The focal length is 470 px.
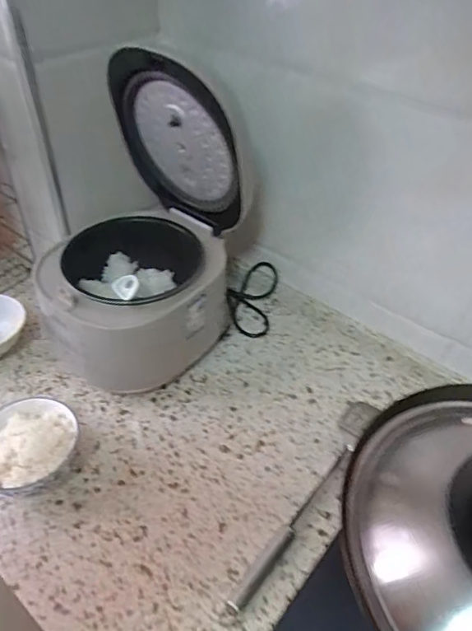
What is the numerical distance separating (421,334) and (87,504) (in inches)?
21.20

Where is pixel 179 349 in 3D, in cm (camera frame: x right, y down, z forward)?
(-8.0, 4.8, 67.2)

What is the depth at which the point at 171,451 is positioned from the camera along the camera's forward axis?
661 millimetres

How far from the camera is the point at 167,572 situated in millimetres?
548

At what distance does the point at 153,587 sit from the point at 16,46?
0.674 m

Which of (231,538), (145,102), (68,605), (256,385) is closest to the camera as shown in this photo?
(68,605)

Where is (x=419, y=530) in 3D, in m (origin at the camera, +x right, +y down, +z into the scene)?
(0.191, 0.222, 0.492)

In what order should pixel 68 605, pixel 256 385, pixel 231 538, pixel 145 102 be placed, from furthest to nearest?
1. pixel 256 385
2. pixel 145 102
3. pixel 231 538
4. pixel 68 605

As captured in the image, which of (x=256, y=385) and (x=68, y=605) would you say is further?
(x=256, y=385)

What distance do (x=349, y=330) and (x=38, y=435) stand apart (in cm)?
51.1

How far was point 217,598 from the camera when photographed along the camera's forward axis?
53.0 cm

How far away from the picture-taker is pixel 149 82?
2.135 feet

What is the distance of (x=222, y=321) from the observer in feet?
2.808

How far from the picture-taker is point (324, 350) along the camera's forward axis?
2.649ft

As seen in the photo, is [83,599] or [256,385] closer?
[83,599]

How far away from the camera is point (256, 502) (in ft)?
2.019

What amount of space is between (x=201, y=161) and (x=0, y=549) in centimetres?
56.8

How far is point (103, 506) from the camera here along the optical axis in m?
0.600

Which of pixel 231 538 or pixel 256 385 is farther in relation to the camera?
pixel 256 385

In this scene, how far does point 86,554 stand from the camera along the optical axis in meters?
0.559

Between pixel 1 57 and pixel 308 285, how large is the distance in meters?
0.570

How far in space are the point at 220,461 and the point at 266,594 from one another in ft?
0.568

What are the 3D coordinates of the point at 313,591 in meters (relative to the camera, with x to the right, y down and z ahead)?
(0.085, 0.302, 0.521)
